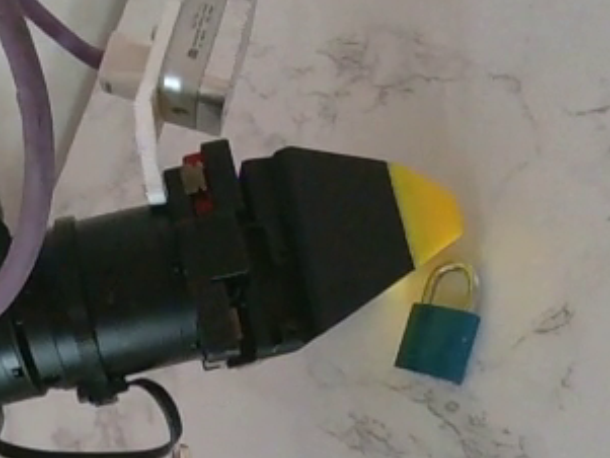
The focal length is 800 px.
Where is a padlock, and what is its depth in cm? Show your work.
Position in the image: (436, 341)
Opposite edges: (412, 309), (476, 328)
Size in pixels = sqrt((476 - 412)**2 + (328 - 309)**2) = 67 px
Physical size ~ 2.3 cm
Distance = focal length * physical size / size in pixels = 800 * 2.3 / 67 = 27.5 cm
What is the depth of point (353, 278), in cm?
24.6
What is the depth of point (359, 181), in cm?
24.8
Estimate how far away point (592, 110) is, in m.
0.259
